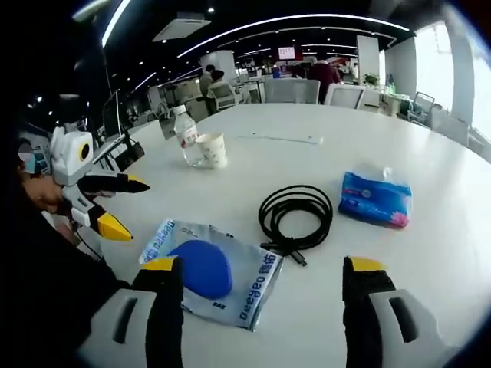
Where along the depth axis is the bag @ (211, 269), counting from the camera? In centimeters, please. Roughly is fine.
19 centimeters
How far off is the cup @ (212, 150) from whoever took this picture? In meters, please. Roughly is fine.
0.38 meters
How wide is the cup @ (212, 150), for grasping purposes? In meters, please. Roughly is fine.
0.06 meters
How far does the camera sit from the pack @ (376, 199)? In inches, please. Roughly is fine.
9 inches
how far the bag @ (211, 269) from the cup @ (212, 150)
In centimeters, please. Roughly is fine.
28 centimeters
